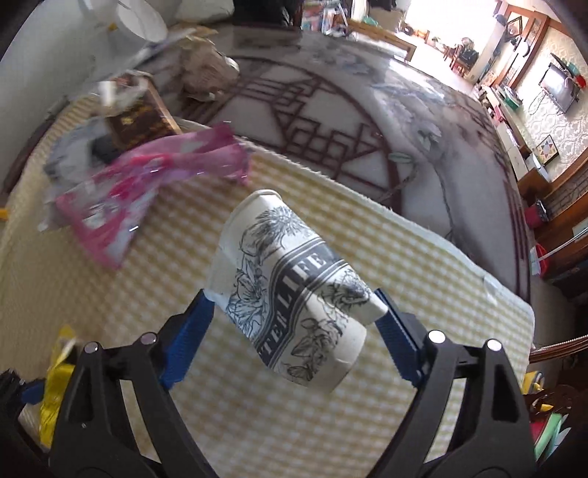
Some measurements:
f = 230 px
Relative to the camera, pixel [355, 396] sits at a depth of 0.11m.
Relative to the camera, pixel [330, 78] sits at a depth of 0.26m.
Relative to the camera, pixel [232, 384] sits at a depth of 0.11m.
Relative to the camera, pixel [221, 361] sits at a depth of 0.12m.
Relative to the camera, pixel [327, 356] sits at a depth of 0.07m.
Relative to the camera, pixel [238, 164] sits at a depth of 0.15m.
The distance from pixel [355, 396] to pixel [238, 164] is 0.18m.
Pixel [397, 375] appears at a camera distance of 0.12m.
